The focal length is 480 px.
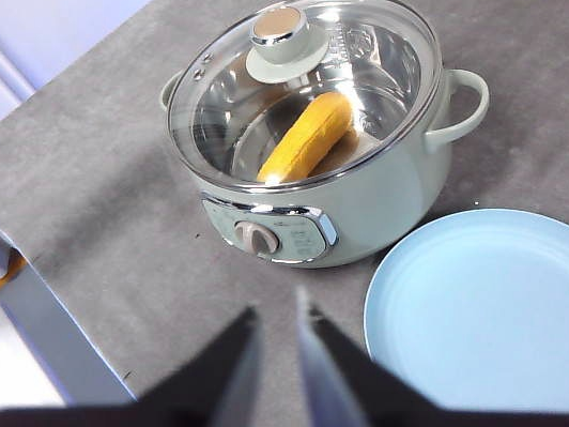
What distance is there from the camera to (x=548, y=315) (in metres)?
0.378

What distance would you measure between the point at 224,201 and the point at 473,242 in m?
0.221

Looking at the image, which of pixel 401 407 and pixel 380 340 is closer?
pixel 401 407

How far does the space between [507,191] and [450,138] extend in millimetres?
129

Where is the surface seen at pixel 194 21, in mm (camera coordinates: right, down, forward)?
(-150, -319, 811)

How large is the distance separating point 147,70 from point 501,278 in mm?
607

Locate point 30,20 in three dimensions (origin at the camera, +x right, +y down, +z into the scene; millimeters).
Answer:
(-676, -513, 1295)

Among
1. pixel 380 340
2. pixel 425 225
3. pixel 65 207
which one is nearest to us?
pixel 380 340

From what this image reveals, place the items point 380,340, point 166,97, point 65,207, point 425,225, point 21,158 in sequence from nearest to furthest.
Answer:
1. point 380,340
2. point 425,225
3. point 166,97
4. point 65,207
5. point 21,158

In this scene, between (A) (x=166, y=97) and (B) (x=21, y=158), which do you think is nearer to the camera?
(A) (x=166, y=97)

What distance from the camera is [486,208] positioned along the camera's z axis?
0.455 meters

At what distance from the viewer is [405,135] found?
1.171 feet

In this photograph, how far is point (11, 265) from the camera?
5.358ft

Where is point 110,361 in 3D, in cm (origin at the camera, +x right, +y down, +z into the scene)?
(-17.2, 14.6, 47.6)

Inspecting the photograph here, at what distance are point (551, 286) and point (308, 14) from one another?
331 millimetres

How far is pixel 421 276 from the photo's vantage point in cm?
42.6

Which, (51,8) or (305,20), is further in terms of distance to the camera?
(51,8)

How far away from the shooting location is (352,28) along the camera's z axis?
1.522 ft

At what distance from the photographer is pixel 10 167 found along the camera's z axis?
2.350 ft

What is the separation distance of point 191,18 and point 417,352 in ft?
2.199

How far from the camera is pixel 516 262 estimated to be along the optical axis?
0.408m

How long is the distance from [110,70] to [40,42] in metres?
0.704

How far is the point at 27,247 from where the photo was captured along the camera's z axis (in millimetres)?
605
